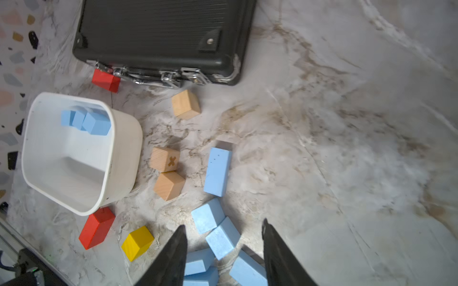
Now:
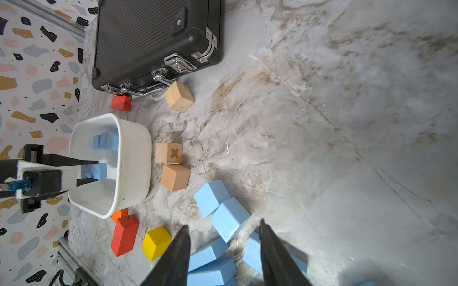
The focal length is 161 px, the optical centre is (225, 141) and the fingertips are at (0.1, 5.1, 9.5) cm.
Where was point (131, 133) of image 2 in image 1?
[124, 129]
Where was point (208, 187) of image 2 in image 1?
[208, 207]
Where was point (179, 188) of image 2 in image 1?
[173, 197]
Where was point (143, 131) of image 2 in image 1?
[136, 127]
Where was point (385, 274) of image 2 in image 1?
out of view
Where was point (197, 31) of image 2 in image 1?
[227, 58]
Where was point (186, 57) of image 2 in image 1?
[206, 74]
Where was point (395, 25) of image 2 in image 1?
[390, 119]
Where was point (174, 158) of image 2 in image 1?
[171, 166]
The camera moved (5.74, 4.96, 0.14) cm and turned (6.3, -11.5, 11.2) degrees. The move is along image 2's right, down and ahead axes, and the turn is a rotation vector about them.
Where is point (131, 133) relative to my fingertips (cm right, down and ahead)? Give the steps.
Match in image 1: (124, 129)
Lens distortion: small
Corrected for the turn = (124, 129) rotated by (-6.3, 11.5, -11.2) degrees = (165, 162)
Parallax in x = 165 − 131 = 34 px
Pixels from centre = 165 − 225 = -60 px
Depth = (focal length × move right − pixels from centre × move ahead) ÷ parallax = (161 × 5.74 − (-60) × 0.14) ÷ 34 = (924.14 − (-8.4)) ÷ 34 = 932.54 ÷ 34 = 27.4 cm
Right of the camera = (x − centre x) × depth ÷ focal length = (131 − 225) × 27.4 ÷ 161 = -16.0 cm
Down from the camera = (y − centre y) × depth ÷ focal length = (133 − 141) × 27.4 ÷ 161 = -1.4 cm
Offset = (right, down, depth) − fingertips = (-16.0, -1.4, 27.4) − (0.1, 5.1, 9.5) = (-16.1, -6.5, 17.9) cm
Between the fingers? no
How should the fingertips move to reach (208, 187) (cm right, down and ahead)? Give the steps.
Match in image 1: (208, 207)
Lens distortion: small
Corrected for the turn = (208, 207) rotated by (-6.3, 11.5, -11.2) degrees = (256, 228)
Parallax in x = 256 − 208 = 48 px
Pixels from centre = 256 − 225 = 31 px
Depth = (focal length × move right − pixels from centre × move ahead) ÷ parallax = (161 × 5.74 − 31 × 0.14) ÷ 48 = (924.14 − 4.34) ÷ 48 = 919.8 ÷ 48 = 19.2 cm
Right of the camera ≈ -2.1 cm
Down from the camera ≈ 5.1 cm
Offset = (right, down, depth) − fingertips = (-2.1, 5.1, 19.2) − (0.1, 5.1, 9.5) = (-2.2, 0.0, 9.7) cm
Between the fingers? no
